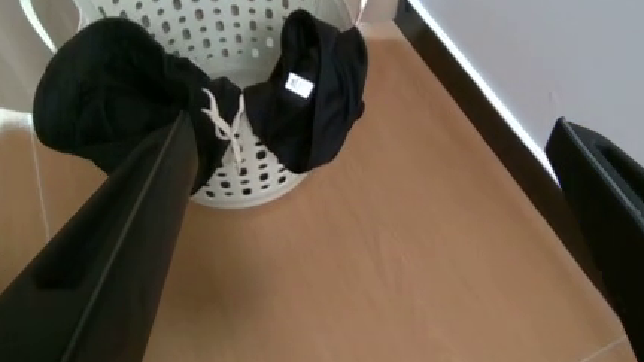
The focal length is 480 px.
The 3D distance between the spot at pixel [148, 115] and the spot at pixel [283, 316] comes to 0.39 metres.
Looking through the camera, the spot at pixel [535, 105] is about 0.80 metres away.
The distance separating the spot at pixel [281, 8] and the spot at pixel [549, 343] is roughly 0.73 metres.
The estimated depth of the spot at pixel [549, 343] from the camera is 0.77 metres.
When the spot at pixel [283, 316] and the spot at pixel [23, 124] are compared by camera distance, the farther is the spot at pixel [23, 124].
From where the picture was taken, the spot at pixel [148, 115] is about 0.56 metres away.
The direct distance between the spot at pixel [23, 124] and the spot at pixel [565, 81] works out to 0.99 metres.
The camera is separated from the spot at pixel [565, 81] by 0.72 metres.
